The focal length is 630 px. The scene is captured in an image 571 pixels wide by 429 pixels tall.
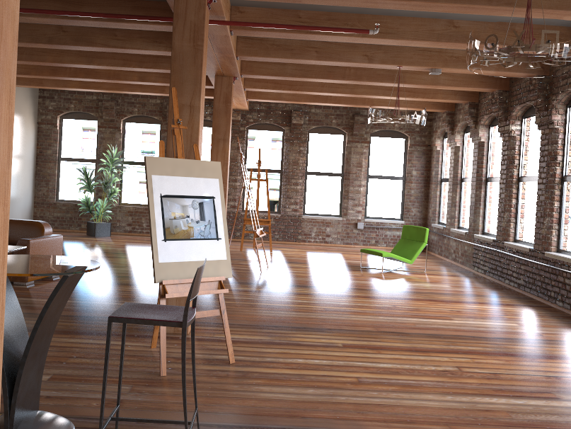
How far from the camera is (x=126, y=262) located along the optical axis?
10.2 m

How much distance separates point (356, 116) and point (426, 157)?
1.96m

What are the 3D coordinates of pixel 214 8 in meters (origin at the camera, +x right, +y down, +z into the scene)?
(-0.69, -2.01, 6.06)

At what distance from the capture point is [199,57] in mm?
5585

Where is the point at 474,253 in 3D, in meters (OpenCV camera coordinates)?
(3.45, 0.72, 11.52)

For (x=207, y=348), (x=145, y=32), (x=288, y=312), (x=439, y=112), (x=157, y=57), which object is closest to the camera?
(x=207, y=348)

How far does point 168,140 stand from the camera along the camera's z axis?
18.4ft

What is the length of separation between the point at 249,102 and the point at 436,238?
5331 mm

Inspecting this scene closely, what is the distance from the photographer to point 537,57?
14.7 feet

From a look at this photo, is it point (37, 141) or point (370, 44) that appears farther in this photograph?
point (37, 141)

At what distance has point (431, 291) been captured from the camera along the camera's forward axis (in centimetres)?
902

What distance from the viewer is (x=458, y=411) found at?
4.13m

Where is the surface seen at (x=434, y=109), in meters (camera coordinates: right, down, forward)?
(3.09, -2.19, 13.01)

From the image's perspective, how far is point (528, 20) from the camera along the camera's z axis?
3973 millimetres

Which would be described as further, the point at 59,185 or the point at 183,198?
the point at 59,185

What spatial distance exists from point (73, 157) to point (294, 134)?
5306 millimetres

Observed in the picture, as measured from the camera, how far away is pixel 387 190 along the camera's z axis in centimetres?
1514

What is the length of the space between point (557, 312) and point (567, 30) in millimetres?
4900

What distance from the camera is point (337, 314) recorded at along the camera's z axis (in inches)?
275

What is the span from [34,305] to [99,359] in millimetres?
2144

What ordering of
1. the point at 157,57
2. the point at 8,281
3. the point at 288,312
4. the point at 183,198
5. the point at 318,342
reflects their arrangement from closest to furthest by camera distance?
the point at 8,281
the point at 183,198
the point at 318,342
the point at 288,312
the point at 157,57

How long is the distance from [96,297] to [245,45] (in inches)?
152

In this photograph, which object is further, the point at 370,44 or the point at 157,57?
the point at 157,57
